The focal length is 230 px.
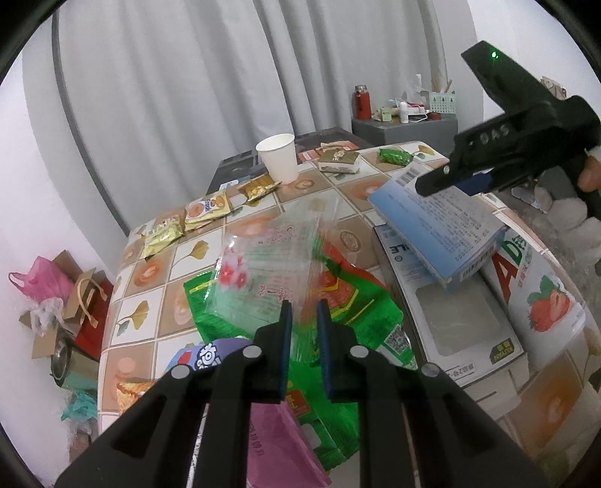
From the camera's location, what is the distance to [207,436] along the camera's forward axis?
4.0cm

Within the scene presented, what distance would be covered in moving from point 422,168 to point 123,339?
0.424 m

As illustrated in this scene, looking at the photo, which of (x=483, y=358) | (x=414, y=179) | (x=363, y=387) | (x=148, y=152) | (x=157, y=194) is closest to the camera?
(x=363, y=387)

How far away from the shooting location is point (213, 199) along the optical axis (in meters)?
0.424

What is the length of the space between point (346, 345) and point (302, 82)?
3.473 ft

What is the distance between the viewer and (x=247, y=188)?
0.425 m

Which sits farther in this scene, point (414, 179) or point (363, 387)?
point (414, 179)

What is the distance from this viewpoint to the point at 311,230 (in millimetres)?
154

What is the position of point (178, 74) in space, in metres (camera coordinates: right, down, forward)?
(-0.527, -0.780, 0.667)

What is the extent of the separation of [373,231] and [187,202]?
1030 millimetres

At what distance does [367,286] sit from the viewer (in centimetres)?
19.0

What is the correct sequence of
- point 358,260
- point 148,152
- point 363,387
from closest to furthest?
1. point 363,387
2. point 358,260
3. point 148,152

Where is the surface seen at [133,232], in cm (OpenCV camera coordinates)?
(-43.6, -5.7, 49.0)

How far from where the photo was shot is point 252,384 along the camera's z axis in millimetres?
64

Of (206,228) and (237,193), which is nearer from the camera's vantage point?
(206,228)

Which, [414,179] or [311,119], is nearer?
[414,179]

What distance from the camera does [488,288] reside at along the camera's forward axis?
0.147 metres

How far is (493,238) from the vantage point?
12.8 cm

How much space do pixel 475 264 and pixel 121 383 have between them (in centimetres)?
38.0

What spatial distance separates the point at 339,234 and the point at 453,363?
0.676ft

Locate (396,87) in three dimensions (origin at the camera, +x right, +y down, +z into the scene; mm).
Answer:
(563, -975, 1008)

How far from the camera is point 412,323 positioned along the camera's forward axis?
156mm

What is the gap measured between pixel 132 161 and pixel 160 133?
0.628 feet
